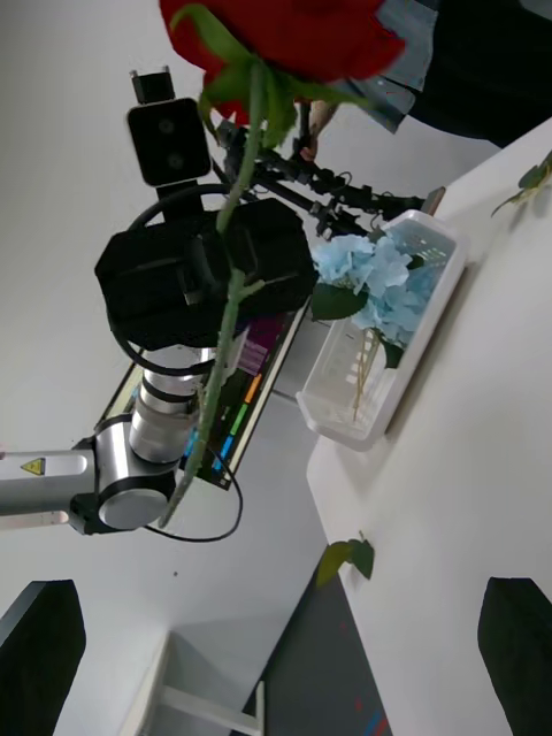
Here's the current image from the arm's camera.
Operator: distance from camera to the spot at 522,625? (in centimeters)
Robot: 8.1
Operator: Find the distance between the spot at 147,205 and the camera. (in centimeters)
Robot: 232.5
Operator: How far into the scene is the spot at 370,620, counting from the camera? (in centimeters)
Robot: 52.9
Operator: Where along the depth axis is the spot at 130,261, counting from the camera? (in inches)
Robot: 9.3
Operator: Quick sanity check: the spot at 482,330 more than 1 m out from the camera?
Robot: no
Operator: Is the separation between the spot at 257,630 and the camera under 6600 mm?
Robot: yes
